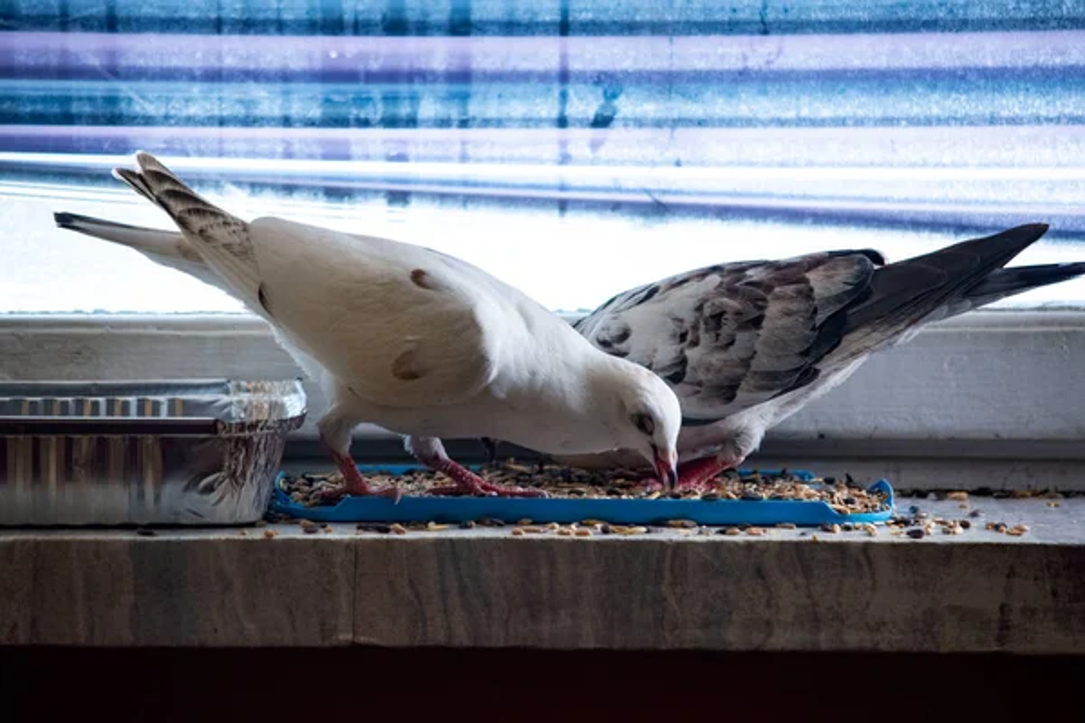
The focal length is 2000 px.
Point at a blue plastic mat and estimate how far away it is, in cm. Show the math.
Pixel: (565, 508)
Endpoints: (272, 503), (890, 514)
Span in the image = sqrt((890 - 272)^2 + (514 - 503)^2) = 618 px
True span: about 30.0 cm
Distance from the camera = focal length * true span / span in the image = 2000 * 30.0 / 618 = 97.1 cm
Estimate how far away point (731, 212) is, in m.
1.155
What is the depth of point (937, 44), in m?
1.136
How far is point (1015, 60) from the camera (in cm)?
112.7
